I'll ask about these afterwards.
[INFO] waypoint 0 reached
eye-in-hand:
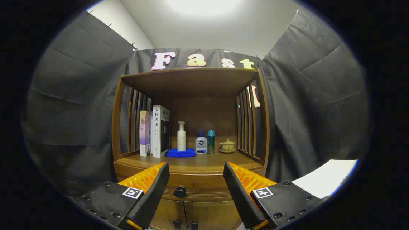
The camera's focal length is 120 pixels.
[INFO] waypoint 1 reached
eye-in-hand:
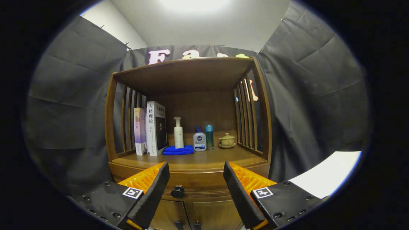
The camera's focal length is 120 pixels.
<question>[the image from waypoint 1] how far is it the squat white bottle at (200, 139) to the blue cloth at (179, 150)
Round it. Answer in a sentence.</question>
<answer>The squat white bottle at (200, 139) and the blue cloth at (179, 150) are 11 cm apart.</answer>
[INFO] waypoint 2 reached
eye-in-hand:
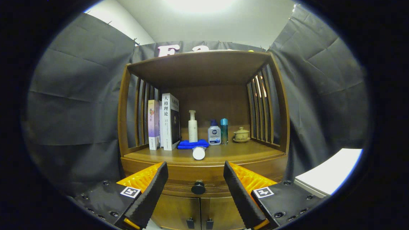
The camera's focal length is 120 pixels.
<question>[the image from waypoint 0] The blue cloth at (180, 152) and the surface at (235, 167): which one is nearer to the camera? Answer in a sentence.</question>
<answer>Out of the blue cloth at (180, 152) and the surface at (235, 167), closest to the camera is the surface at (235, 167).</answer>
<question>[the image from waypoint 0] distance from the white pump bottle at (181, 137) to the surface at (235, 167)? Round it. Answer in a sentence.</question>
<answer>The vector from the white pump bottle at (181, 137) to the surface at (235, 167) has a length of 47 cm.</answer>
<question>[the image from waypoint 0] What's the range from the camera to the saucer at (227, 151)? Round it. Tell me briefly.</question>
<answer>The scene depth at the saucer at (227, 151) is 56 cm.</answer>
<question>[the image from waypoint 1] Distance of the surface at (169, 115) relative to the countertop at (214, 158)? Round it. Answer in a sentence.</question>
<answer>Going straight from the countertop at (214, 158) to the surface at (169, 115) covers 39 cm.</answer>
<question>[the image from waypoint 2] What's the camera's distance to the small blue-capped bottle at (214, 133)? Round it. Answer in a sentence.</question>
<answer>In camera coordinates, the small blue-capped bottle at (214, 133) has a depth of 53 cm.</answer>
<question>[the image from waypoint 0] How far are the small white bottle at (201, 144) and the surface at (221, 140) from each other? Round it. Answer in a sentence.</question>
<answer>Measured in 3D, the distance from the small white bottle at (201, 144) to the surface at (221, 140) is 16 cm.</answer>
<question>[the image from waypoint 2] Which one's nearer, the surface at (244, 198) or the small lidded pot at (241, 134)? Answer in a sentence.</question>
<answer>Of the small lidded pot at (241, 134) and the surface at (244, 198), the one nearer the lens is the surface at (244, 198).</answer>
